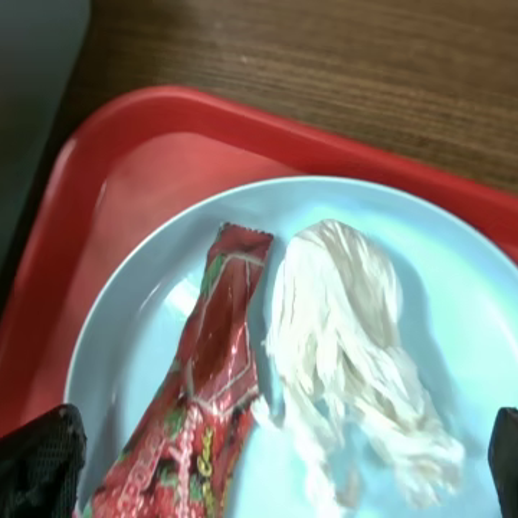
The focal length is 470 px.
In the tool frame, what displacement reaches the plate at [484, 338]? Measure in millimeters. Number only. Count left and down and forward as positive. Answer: -69, 22, 65
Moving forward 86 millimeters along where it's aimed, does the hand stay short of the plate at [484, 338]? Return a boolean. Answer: False
